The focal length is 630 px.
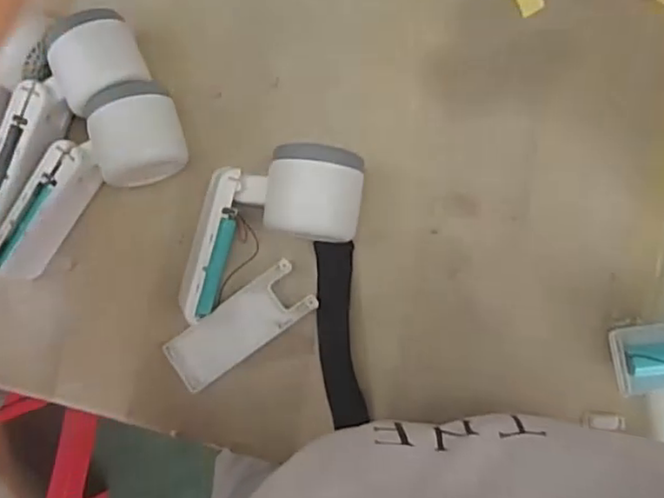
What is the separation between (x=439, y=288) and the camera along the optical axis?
42.5 cm

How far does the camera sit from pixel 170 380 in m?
0.434

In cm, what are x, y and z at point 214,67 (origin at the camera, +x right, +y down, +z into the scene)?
(-8.4, -12.8, 43.4)

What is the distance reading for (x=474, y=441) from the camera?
1.069 feet

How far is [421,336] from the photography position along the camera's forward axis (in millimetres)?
425

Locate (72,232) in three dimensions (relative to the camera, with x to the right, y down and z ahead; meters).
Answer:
(-0.187, -0.012, 0.440)

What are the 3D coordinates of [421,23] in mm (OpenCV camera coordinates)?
(59, -152, 428)

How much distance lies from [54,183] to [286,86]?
0.172m

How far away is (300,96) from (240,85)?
0.141 feet

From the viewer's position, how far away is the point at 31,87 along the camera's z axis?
1.320 feet

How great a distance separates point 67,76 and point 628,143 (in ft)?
1.195

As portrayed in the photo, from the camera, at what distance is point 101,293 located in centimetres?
44.2

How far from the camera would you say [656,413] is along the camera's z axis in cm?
41.1

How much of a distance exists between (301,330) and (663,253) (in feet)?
0.754

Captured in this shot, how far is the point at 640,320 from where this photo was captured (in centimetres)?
41.9

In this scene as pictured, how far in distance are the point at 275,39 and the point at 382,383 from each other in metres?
0.245

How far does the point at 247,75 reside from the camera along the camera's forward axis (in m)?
0.437

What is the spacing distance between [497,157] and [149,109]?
0.755ft
